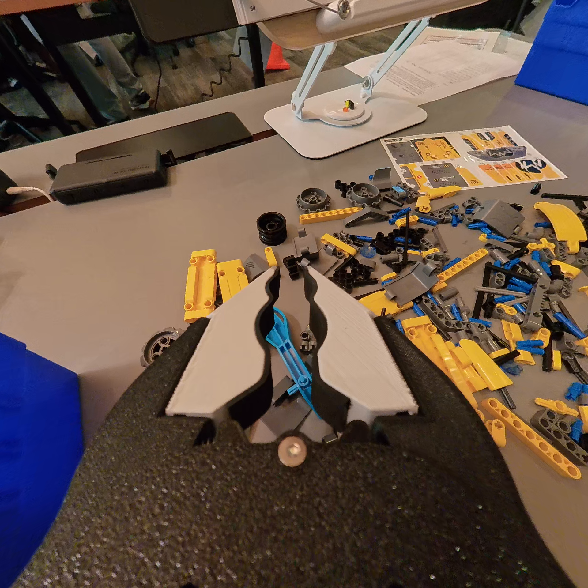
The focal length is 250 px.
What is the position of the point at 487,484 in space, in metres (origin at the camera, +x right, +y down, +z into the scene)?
(0.039, 0.039, 0.050)

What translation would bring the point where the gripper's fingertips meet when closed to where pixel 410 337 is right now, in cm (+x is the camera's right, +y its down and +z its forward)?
(9.3, 4.9, 4.5)

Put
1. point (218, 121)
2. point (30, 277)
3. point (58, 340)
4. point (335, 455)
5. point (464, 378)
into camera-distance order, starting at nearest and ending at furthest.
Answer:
point (335, 455), point (464, 378), point (58, 340), point (30, 277), point (218, 121)

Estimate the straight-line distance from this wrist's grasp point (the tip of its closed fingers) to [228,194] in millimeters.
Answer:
211

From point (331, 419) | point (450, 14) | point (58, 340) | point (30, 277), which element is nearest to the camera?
point (331, 419)

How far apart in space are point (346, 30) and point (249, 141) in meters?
0.196

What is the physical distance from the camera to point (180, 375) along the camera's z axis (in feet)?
0.237

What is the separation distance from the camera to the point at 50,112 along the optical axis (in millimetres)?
1339

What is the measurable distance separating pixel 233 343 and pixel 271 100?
0.515m

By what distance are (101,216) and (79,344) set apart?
0.552 feet

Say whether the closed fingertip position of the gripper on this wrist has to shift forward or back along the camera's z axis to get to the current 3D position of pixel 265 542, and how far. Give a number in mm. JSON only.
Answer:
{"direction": "back", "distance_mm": 112}

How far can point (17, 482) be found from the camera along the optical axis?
0.119m

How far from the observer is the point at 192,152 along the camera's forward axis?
0.366 meters

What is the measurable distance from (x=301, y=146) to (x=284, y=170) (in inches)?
2.20

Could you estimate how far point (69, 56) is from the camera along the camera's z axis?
145.9 centimetres

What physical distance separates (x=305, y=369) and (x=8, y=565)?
157mm

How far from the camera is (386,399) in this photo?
66 millimetres

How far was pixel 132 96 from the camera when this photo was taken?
206.7cm

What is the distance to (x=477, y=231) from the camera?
0.260 m

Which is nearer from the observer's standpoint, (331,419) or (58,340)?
(331,419)

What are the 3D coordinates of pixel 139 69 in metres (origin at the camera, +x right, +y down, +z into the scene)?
(-1.604, -2.329, 2.561)

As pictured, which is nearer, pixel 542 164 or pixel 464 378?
pixel 464 378

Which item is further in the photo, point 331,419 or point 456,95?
point 456,95

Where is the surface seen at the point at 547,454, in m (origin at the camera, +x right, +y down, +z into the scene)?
(0.158, 0.100, 0.154)

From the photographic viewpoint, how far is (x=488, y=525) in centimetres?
4.2

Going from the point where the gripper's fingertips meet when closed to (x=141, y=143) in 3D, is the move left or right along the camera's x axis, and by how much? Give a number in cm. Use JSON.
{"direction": "left", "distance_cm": 23.8}

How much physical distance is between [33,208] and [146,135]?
19.2 centimetres
